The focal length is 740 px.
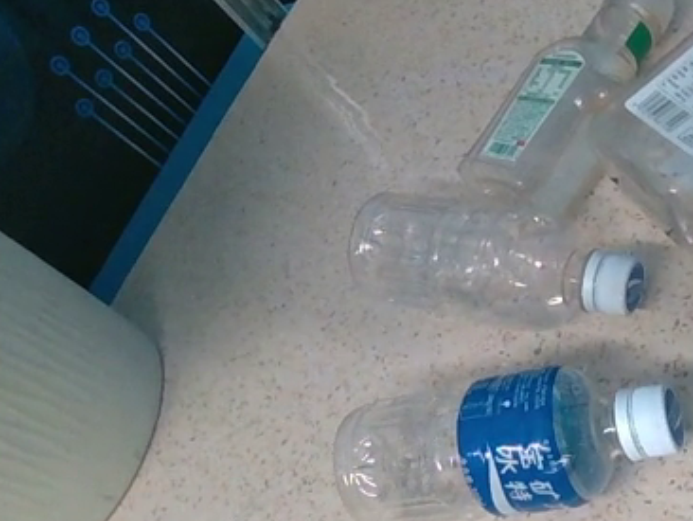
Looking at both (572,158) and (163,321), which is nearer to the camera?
(572,158)

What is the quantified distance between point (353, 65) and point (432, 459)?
0.43 m

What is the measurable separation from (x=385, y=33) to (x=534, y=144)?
0.32 m

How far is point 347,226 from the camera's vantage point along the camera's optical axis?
554 millimetres

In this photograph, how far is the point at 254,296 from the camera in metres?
0.58

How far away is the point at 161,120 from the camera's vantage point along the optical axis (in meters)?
0.82

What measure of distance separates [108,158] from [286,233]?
0.28m

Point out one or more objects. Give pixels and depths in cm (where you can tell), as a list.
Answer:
- blue-labelled bottle (512, 444): 30.3 cm
- clear white-capped bottle (483, 258)

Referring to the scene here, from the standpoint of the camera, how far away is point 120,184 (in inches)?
31.31

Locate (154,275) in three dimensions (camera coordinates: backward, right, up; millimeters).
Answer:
(-693, -172, -15)

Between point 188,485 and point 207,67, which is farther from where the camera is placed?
point 207,67

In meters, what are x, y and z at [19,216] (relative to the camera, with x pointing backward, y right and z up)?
(-0.735, -0.304, 0.039)

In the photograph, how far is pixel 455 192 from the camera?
50.1 centimetres

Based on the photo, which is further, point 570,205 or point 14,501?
point 14,501

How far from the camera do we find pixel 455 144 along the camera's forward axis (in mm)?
527

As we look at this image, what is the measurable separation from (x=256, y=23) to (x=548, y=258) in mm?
608

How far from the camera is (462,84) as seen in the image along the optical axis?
561mm

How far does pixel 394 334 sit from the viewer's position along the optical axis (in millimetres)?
464
